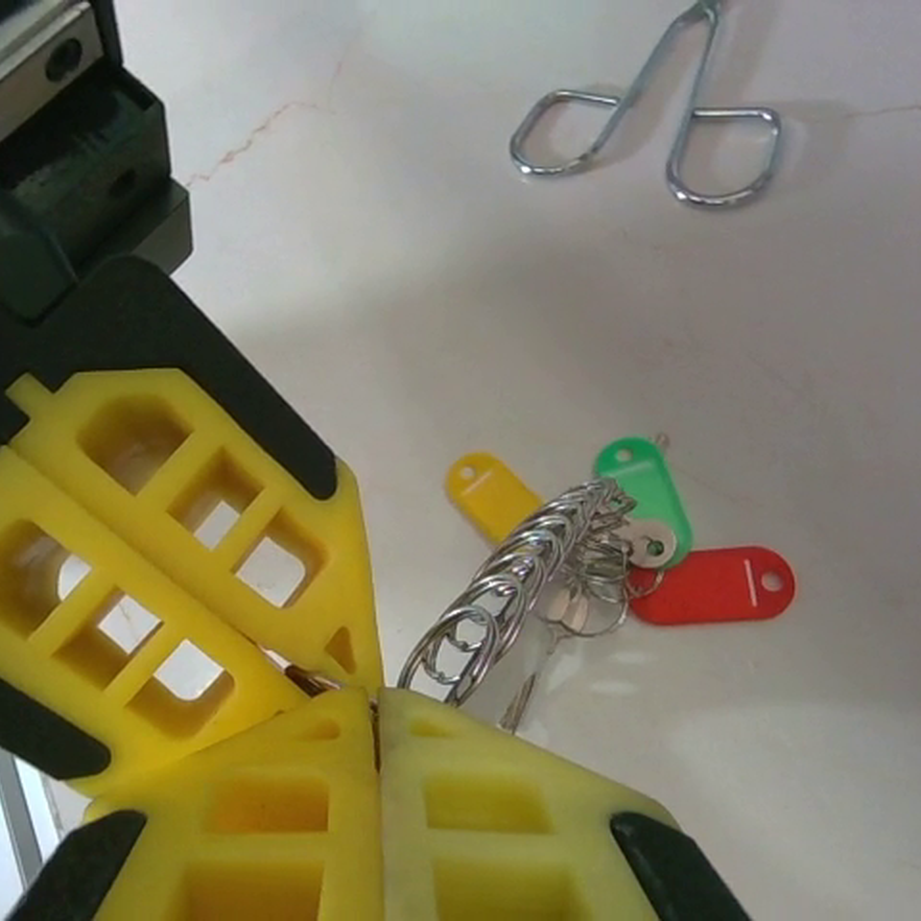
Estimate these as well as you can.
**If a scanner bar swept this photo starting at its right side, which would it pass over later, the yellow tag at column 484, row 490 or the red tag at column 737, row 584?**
The yellow tag.

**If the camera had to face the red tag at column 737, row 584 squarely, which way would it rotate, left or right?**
Right.

